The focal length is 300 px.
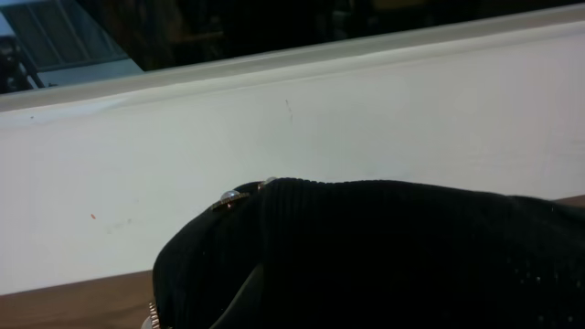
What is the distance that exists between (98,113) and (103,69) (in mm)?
70

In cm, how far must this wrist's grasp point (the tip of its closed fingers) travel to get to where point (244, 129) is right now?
36.1

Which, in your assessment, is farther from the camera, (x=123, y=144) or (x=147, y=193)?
(x=147, y=193)

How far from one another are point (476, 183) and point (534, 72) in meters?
0.214

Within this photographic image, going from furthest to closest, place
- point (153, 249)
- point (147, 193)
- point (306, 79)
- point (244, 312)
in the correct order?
point (153, 249)
point (147, 193)
point (306, 79)
point (244, 312)

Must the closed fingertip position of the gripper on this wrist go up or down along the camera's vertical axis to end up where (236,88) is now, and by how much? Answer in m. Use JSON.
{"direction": "up", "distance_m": 0.139}

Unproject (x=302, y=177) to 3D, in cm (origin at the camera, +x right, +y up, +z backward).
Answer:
(1.2, -2.1, -50.0)

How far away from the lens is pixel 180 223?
20.97 inches

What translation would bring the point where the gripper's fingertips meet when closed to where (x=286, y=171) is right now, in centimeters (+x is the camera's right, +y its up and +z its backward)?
(-1.3, 2.3, -39.6)

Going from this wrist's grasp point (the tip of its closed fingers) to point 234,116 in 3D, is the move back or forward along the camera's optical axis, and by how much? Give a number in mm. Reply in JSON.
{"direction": "forward", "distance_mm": 330}

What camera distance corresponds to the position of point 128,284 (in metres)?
0.581

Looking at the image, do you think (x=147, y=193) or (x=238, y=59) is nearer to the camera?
(x=238, y=59)

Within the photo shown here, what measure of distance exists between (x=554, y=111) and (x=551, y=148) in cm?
8.4

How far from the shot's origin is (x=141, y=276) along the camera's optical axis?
1.949 feet

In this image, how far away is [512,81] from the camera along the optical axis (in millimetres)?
446

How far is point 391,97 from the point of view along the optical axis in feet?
1.435

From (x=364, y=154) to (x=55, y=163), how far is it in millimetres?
475

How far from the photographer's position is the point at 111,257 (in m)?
0.565

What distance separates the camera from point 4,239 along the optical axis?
51.3 cm

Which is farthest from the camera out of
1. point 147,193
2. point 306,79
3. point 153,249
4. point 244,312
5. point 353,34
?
point 153,249

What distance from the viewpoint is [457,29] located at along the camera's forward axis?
422 millimetres

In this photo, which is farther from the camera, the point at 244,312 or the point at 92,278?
the point at 92,278

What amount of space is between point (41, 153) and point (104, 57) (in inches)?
6.56

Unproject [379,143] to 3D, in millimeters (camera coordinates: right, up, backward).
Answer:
(138, 36, -482)

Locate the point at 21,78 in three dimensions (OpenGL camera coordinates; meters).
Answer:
(-0.394, 0.125, -0.424)

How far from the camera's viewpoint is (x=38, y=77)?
425 mm

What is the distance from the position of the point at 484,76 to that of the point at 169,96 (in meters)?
0.455
